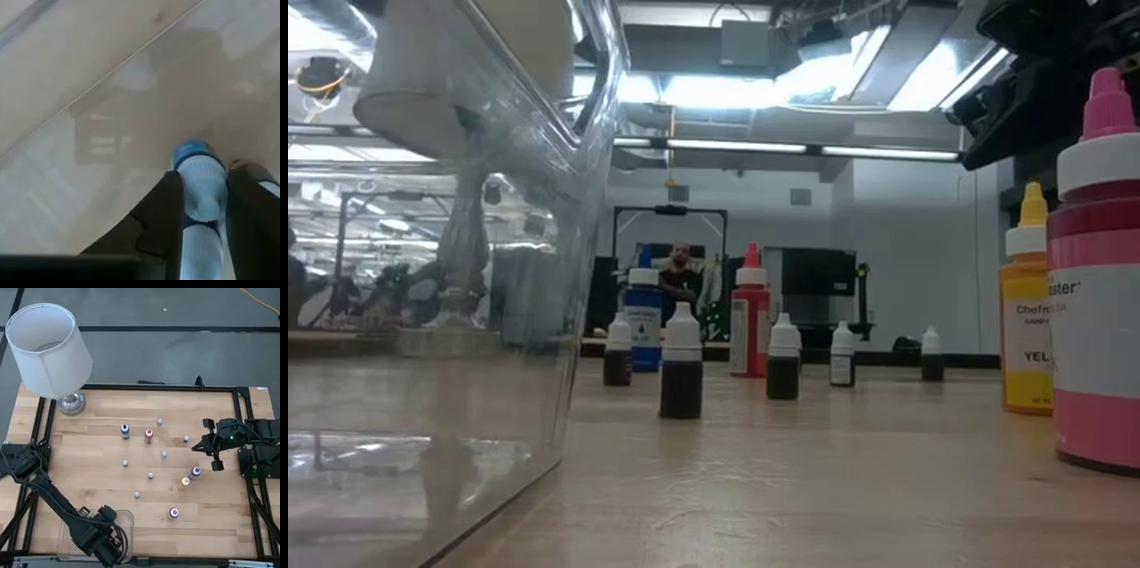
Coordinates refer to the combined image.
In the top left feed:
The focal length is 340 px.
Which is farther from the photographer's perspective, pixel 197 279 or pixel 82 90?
pixel 82 90

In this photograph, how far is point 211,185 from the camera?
9.7 centimetres

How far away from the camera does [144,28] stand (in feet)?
0.457

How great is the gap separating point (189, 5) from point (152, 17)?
16mm

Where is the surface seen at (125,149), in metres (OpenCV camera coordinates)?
(-0.006, 0.004, 0.152)

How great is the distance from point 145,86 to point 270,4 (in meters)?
0.060

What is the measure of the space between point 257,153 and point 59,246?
10.1cm

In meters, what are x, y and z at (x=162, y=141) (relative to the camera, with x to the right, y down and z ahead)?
(0.010, 0.000, 0.149)

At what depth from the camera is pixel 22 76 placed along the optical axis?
150 mm

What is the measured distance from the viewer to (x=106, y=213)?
0.160 meters

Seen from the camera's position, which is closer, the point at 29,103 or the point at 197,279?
the point at 197,279

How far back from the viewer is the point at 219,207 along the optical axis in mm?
85

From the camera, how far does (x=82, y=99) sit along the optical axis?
14.9 centimetres

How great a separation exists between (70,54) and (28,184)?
62 mm

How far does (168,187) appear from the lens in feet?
0.295

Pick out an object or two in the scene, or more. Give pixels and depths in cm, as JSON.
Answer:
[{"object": "small blue-tipped bottle", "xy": [201, 196], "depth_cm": 9.6}]

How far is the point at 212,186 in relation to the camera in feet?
0.299
